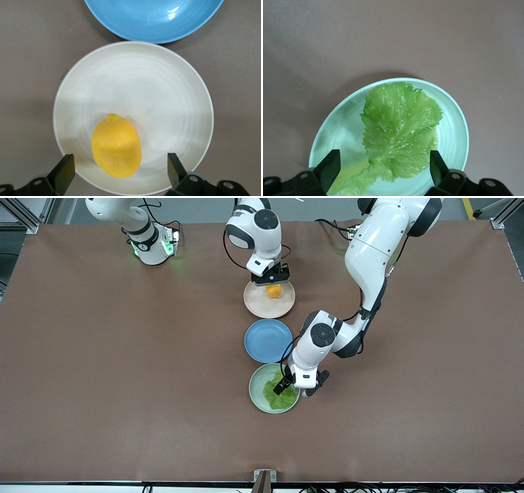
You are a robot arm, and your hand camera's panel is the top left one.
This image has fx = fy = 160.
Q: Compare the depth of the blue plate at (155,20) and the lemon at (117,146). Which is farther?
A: The blue plate lies farther out.
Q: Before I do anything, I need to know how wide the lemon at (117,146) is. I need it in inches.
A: About 2.4 inches across.
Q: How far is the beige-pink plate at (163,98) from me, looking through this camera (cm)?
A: Roughly 22.9 centimetres from the viewpoint.
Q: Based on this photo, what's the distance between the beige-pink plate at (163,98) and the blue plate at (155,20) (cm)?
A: Looks like 10.8 centimetres.
